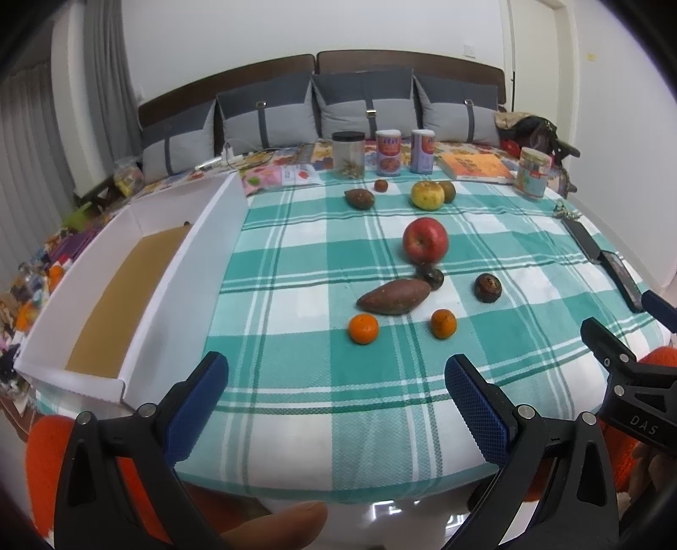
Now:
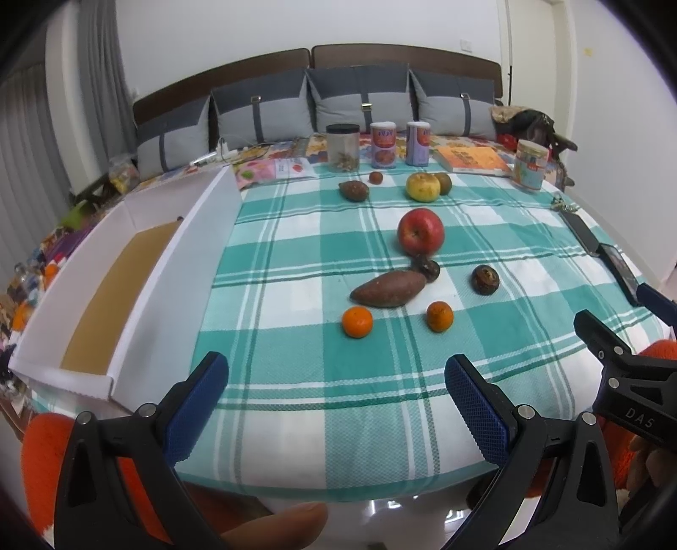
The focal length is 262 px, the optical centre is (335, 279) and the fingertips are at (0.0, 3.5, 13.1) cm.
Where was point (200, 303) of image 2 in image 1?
[208, 308]
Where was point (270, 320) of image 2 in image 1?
[277, 325]
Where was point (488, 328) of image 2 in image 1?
[490, 334]
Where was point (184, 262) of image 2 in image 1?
[193, 268]
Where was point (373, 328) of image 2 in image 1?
[378, 335]
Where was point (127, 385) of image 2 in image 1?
[138, 388]
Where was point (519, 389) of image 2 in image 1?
[519, 394]
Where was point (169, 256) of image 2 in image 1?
[180, 261]
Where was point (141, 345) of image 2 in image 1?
[150, 349]
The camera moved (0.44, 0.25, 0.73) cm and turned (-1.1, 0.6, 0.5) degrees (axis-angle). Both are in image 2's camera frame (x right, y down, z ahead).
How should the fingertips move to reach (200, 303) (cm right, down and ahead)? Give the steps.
In image 1: (208, 308)
Lens distortion: too large to triangulate
Estimated depth ≈ 30.7 cm
Right of the camera ≈ -17.5 cm
Down from the camera ≈ 3.1 cm
Offset = (right, down, depth) − fingertips = (-17.5, 3.1, 30.7) − (0.0, 3.5, 13.1) = (-17.5, -0.4, 17.6) cm
Between the fingers? no
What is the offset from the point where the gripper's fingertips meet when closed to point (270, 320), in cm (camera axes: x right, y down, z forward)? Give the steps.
In image 1: (277, 325)
Lens distortion: small
Without the rotation = (277, 325) rotated by (1.1, -0.6, -0.5) degrees = (275, 320)
Shift in x = 275 − 270 = 5 px, too small to triangulate
Estimated depth ≈ 29.9 cm
Right of the camera ≈ -7.6 cm
Down from the camera ≈ 4.7 cm
Offset = (right, down, depth) − fingertips = (-7.6, 4.7, 29.9) − (0.0, 3.5, 13.1) = (-7.6, 1.2, 16.8) cm
Between the fingers? no
